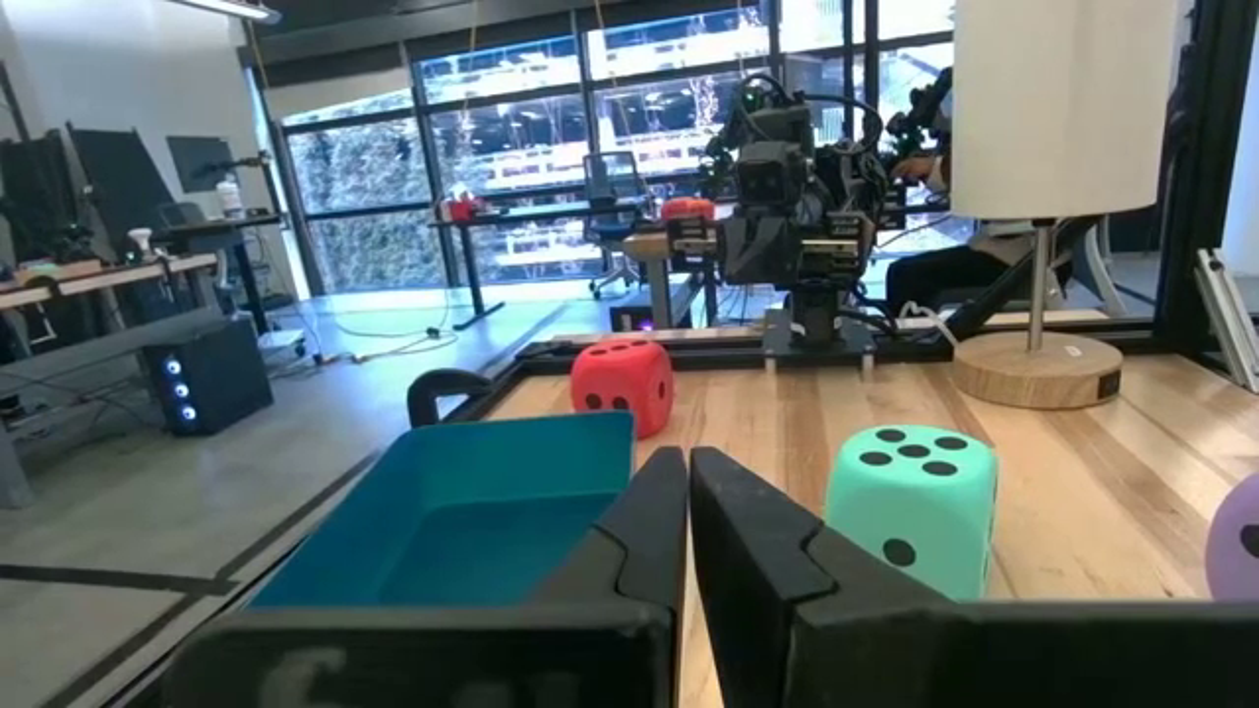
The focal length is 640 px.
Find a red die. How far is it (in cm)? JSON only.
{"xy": [622, 370], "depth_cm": 58.6}
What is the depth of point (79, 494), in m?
2.672
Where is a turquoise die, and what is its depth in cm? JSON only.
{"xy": [911, 494], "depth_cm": 32.7}
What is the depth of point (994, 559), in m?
0.381
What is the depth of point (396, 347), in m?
4.236
